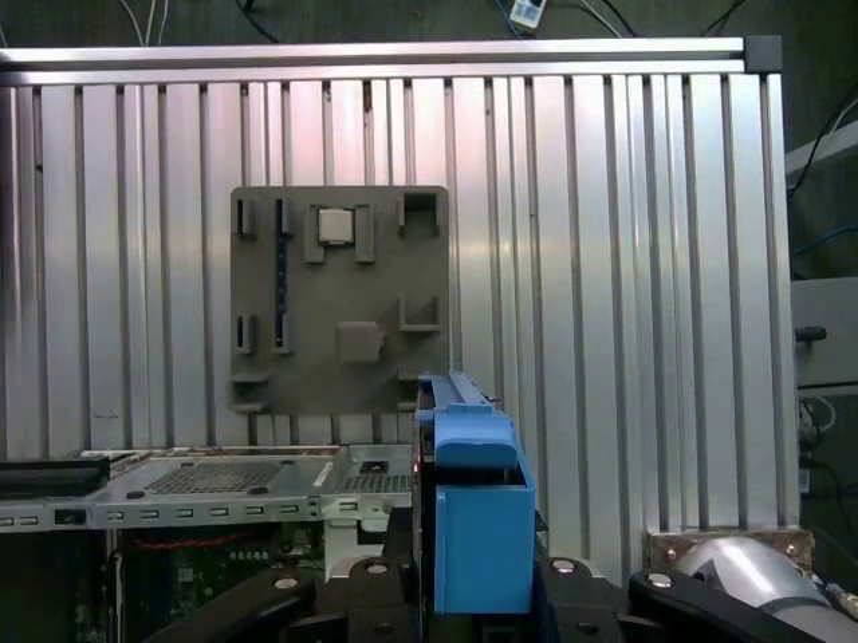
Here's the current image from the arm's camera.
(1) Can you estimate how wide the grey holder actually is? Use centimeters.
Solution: 20.7
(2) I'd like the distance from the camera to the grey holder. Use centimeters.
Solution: 50.7
